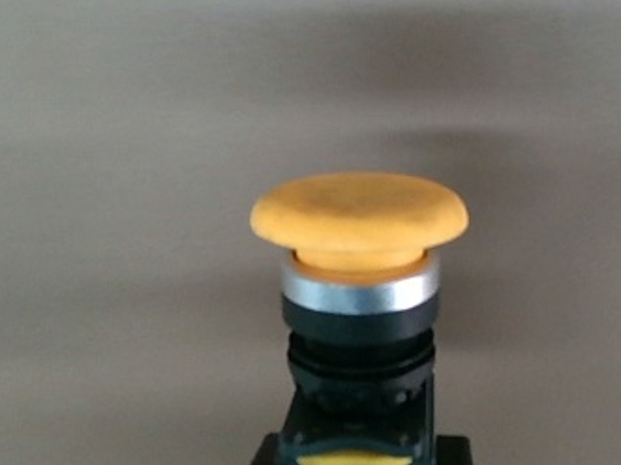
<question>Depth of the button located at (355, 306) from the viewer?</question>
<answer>Roughly 0.129 m from the viewpoint.</answer>
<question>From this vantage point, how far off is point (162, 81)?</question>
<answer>Looks like 0.250 m.</answer>
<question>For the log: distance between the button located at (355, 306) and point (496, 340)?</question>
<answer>My estimate is 0.150 m.</answer>
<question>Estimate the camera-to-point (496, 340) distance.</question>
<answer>Around 0.263 m.</answer>
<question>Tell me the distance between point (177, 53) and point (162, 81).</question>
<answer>Looks like 0.011 m.</answer>
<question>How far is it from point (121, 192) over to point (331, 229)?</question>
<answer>It comes to 0.153 m.</answer>
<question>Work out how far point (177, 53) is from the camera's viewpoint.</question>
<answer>Its depth is about 0.246 m.</answer>
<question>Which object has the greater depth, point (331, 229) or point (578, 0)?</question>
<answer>It's point (578, 0).</answer>
